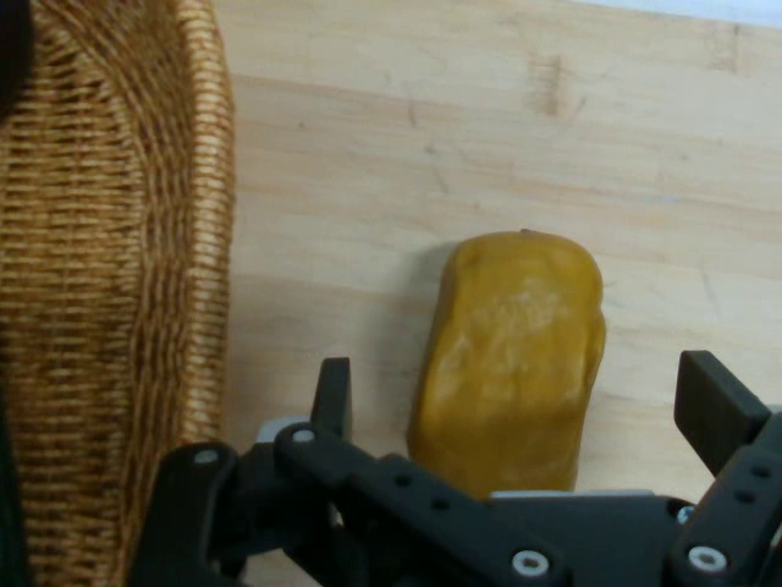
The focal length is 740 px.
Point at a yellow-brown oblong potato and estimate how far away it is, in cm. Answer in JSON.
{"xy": [513, 355], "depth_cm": 21.0}
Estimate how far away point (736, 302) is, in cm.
26.1
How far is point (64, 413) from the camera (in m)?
0.250
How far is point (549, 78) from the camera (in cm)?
27.4
